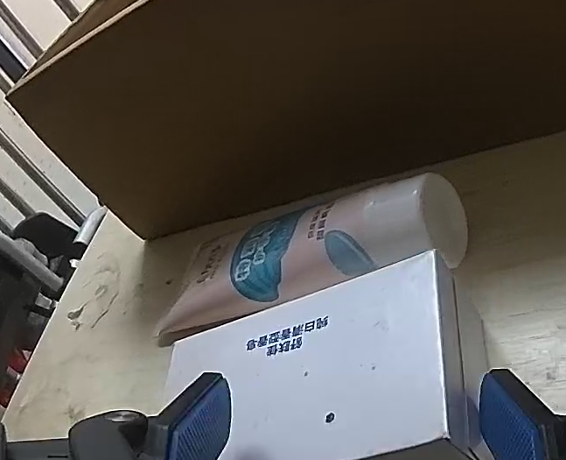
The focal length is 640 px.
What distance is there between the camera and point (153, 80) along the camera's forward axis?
27.4 cm

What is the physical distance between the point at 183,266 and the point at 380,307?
195 millimetres

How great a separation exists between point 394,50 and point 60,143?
183mm

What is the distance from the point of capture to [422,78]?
0.232 meters

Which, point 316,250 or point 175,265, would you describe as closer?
point 316,250

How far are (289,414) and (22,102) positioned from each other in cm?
23.8

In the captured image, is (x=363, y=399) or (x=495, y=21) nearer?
(x=363, y=399)

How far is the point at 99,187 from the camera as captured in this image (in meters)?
0.342

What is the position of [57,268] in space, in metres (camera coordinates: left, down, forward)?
(0.236, 0.040, 0.652)

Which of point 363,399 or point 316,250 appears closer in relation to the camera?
point 363,399

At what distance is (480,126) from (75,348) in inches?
9.31

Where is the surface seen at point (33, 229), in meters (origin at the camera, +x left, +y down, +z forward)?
(0.399, -0.001, 0.991)

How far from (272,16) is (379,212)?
0.084m

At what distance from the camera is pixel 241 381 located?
0.520 ft

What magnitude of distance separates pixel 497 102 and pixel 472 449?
0.145m

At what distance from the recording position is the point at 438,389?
123mm

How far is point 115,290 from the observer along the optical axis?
0.354 m

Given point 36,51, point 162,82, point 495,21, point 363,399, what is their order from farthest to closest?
point 36,51 → point 162,82 → point 495,21 → point 363,399

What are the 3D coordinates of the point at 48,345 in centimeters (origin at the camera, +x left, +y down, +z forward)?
(13.7, 6.6, 35.8)

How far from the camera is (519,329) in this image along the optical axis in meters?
0.183

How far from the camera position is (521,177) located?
22.7 centimetres

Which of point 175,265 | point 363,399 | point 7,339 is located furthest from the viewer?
point 7,339

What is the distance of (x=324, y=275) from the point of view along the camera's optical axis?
223 mm
